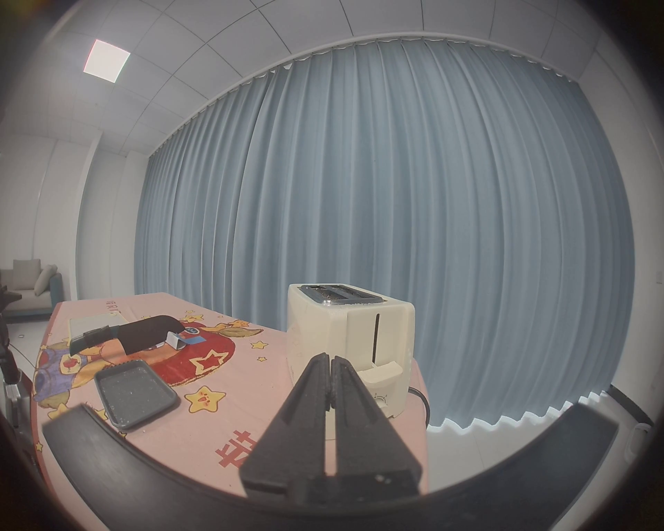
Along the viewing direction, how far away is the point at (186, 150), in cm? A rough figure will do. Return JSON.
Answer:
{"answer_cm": 153}
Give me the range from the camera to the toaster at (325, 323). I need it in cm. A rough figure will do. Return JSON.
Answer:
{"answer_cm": 17}
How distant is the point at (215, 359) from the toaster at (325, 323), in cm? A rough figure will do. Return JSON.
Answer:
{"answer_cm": 29}
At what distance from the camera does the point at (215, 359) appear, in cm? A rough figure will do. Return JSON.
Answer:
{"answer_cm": 29}
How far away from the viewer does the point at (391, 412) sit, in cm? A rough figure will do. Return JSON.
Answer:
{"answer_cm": 18}
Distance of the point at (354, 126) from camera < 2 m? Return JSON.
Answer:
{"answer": true}
